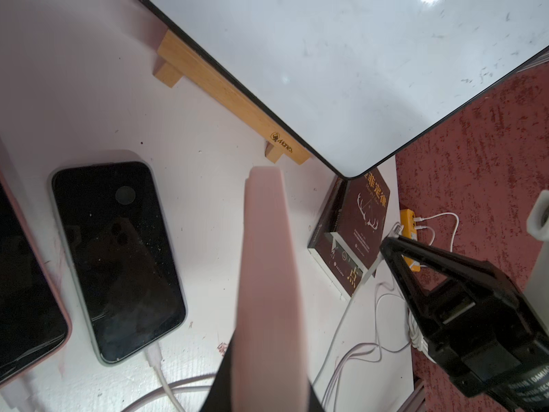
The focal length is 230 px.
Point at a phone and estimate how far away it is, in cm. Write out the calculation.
Location: (106, 198)
Edge pixels: (97, 164), (143, 347)
Apparent size = √((143 - 97)² + (347 - 164)²) = 189 px
Actual size ≈ 15.0 cm
Distance from the camera = focal length × actual size / apparent size = 230 × 15.0 / 189 = 18.3 cm
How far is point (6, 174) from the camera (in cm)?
16.1
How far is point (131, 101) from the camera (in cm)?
22.0
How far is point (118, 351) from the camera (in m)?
0.19
